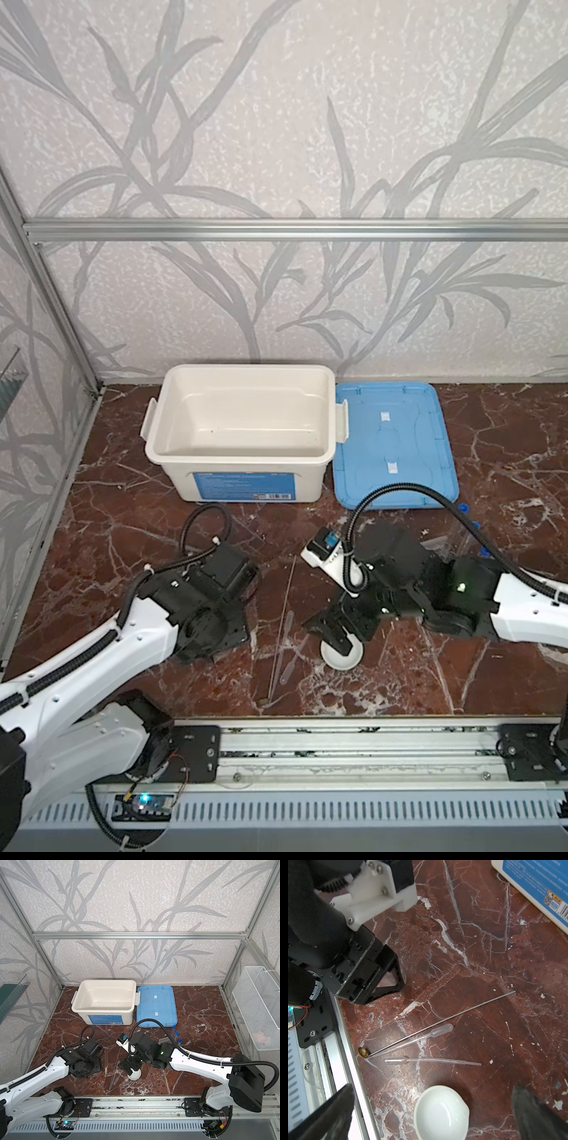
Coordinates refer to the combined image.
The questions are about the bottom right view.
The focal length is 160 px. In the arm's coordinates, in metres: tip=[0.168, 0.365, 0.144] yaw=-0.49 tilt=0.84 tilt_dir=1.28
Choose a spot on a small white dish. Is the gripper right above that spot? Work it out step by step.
Small white dish: at (440, 1111)
Where the gripper would land: (451, 1074)
Gap right in the picture ≈ -0.013 m
Gap up in the picture ≈ -0.039 m
Picture right, in the arm's axes = (cos(yaw), sin(yaw)) = (cos(-0.49), sin(-0.49)) = (0.882, -0.471)
Picture up, in the arm's axes = (-sin(yaw), cos(yaw)) = (0.471, 0.882)
Move = gap right × picture right + gap up × picture up = -0.013 × (0.882, -0.471) + (-0.039) × (0.471, 0.882) = (-0.030, -0.028) m
Goal = tip + move = (0.168, 0.365) + (-0.030, -0.028) = (0.138, 0.337) m
Length of the move = √((-0.030)² + (-0.028)²) = 0.041 m
Lined up (within 0.02 m)? 0.041 ≥ 0.02, so no
